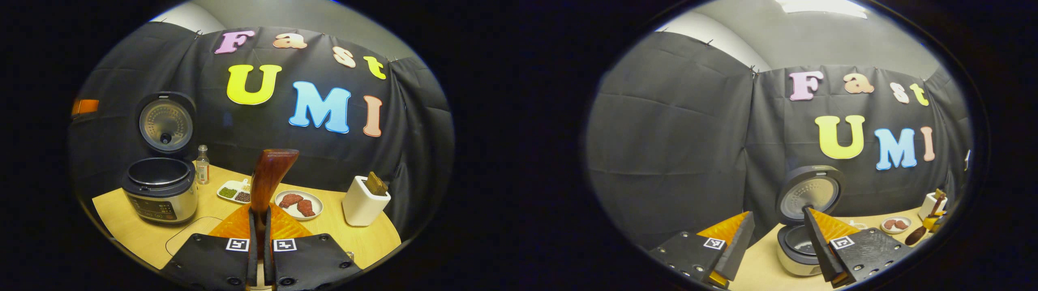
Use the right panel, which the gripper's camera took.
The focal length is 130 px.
### Could you estimate how far the spot at 877,149 is from the camera, in centimeters? Round it.
~69 cm

### The spot at 747,146: more than 75 cm from the lens or not? (Y/N)
Y

### Let me check the distance from the spot at 689,164 to the spot at 747,146. Measure in centimeters. Round it.
~48 cm

### Of the spot at 736,65 and the spot at 689,164, which is a longer way from the camera?
The spot at 736,65

### Farther one, the spot at 808,191 or the spot at 835,158?
The spot at 835,158

### Please report the distance between the lens and the spot at 738,204. Measure in centimeters. Round it.
~83 cm

